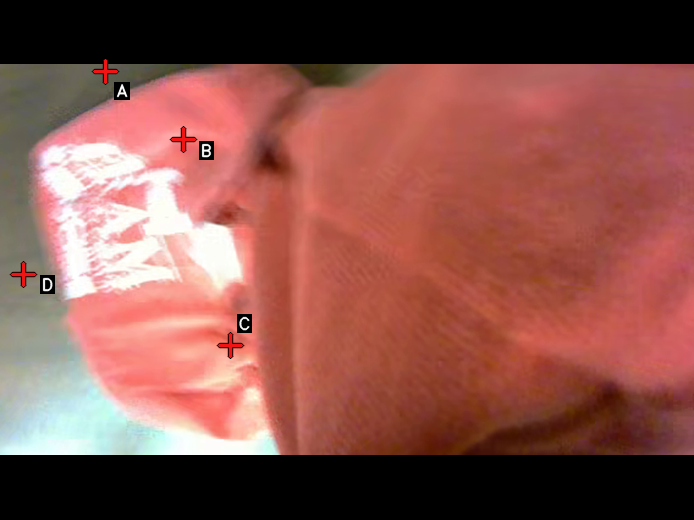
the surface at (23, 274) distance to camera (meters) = 0.344
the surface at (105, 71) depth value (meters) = 0.265
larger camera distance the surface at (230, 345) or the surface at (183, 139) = surface at (230, 345)
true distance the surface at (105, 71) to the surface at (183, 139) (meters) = 0.113
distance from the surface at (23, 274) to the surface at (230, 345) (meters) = 0.233
